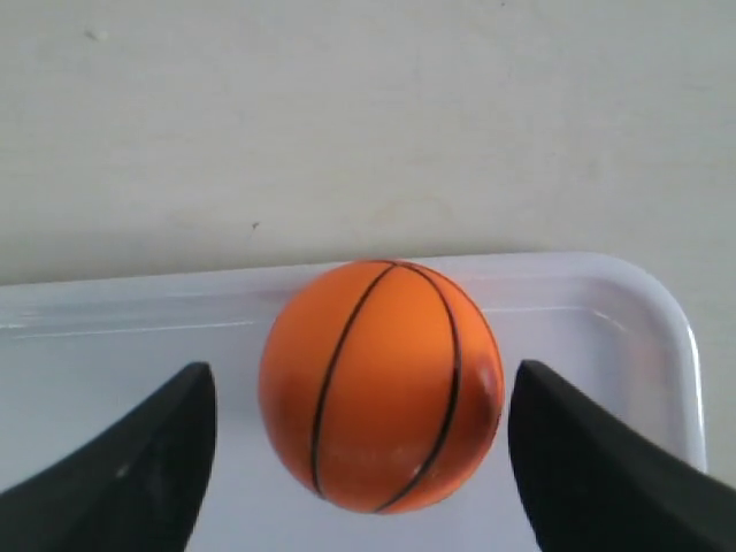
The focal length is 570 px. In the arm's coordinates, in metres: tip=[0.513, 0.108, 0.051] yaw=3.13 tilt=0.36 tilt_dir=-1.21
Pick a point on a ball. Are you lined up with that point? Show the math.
Ball: pixel (382, 385)
Spot straight below the gripper: (363, 403)
Offset right in the image ≈ 0.005 m
Offset up in the image ≈ 0.006 m
Image right, in the arm's axes = (cos(yaw), sin(yaw)) = (cos(3.13), sin(3.13)) = (-1.000, 0.012)
Image up, in the arm's axes = (-sin(yaw), cos(yaw)) = (-0.012, -1.000)
Move = offset right × image right + offset up × image up = 0.005 × (-1.000, 0.012) + 0.006 × (-0.012, -1.000) = (-0.005, -0.006) m
Target = tip + move = (0.513, 0.108) + (-0.005, -0.006) = (0.508, 0.102) m
Distance to move = √((-0.005)² + (-0.006)²) = 0.008 m
Lined up (within 0.02 m)? 0.008 < 0.02, so yes
